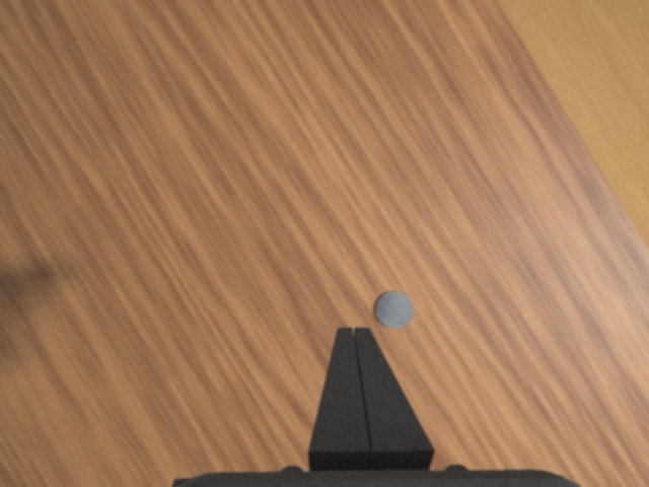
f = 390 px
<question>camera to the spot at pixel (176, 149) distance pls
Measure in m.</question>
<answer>0.258 metres</answer>
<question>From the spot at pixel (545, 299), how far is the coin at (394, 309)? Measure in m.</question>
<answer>0.097 metres</answer>
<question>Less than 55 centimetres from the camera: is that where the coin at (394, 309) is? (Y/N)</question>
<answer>Y</answer>
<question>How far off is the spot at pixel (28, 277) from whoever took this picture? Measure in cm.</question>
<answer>26.4 centimetres</answer>
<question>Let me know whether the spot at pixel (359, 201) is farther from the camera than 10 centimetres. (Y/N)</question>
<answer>Y</answer>
